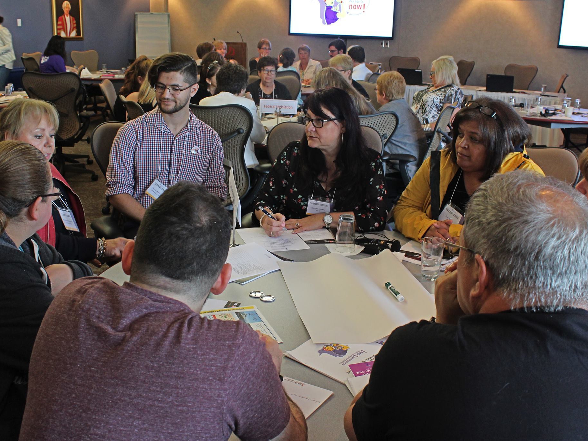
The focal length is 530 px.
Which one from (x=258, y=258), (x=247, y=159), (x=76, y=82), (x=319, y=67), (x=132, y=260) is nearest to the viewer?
(x=132, y=260)

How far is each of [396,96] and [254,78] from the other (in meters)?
3.66

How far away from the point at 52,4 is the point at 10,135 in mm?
10774

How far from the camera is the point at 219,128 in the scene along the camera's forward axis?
12.5 ft

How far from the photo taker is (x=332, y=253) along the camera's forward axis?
83.9 inches

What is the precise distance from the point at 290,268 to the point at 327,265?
0.14 meters

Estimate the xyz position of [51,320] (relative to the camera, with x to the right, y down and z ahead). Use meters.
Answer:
(-0.46, 0.19, 1.00)

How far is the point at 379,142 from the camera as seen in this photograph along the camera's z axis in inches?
128

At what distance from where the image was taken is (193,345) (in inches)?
36.4

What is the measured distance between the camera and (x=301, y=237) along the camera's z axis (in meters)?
2.40

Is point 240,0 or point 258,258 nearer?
point 258,258

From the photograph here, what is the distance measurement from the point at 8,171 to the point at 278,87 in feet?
17.8

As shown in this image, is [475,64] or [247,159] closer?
[247,159]

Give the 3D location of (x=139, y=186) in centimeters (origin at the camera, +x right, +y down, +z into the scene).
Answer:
(-86, -19, 296)

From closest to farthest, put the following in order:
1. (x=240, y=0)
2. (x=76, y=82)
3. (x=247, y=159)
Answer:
1. (x=247, y=159)
2. (x=76, y=82)
3. (x=240, y=0)

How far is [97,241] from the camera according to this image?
2.27 metres

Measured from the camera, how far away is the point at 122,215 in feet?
9.34

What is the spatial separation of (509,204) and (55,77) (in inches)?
232

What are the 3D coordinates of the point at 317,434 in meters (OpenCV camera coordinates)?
(0.05, 0.49, 1.22)

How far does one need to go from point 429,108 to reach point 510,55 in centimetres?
586

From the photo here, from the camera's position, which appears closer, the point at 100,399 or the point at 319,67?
the point at 100,399

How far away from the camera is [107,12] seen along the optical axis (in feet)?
41.2

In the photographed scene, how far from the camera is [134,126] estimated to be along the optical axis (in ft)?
9.58
